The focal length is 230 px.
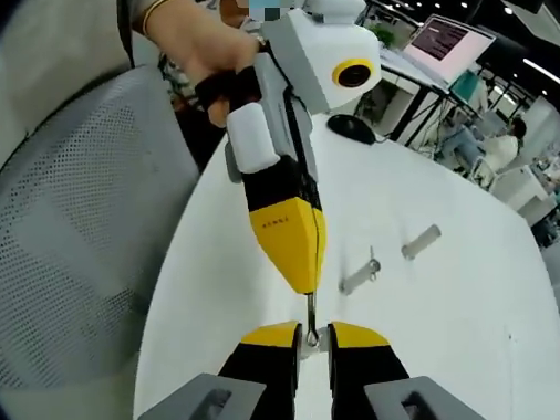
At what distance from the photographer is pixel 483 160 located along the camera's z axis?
4.745 feet

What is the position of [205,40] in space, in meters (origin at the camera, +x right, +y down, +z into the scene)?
(-0.057, -0.121, 0.129)

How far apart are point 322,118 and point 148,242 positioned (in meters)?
0.41

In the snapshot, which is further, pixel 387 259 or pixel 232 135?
pixel 387 259

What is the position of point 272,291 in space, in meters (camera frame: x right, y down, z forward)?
(-0.008, 0.082, 0.228)

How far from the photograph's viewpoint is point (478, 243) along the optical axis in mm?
372

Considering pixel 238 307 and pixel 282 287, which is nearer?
pixel 238 307

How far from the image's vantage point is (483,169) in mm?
1482

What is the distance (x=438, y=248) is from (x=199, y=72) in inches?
16.17

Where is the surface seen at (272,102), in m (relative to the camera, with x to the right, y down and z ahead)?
(-0.004, -0.052, 0.105)

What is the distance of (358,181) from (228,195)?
0.21 meters

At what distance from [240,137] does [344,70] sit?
0.269 ft

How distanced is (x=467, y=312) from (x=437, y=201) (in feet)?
0.80

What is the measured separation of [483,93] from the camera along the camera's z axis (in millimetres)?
2235

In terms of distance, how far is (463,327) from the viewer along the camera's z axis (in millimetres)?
238

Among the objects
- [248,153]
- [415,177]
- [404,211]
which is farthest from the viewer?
[415,177]

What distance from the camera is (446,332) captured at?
0.23 m

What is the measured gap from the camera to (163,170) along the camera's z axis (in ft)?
0.81

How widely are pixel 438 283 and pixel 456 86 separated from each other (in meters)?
1.74

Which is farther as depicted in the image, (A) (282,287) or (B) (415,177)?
(B) (415,177)

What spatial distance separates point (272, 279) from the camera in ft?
0.78

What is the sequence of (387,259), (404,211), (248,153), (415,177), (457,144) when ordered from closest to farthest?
(248,153) → (387,259) → (404,211) → (415,177) → (457,144)

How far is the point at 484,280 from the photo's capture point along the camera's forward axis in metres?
0.31
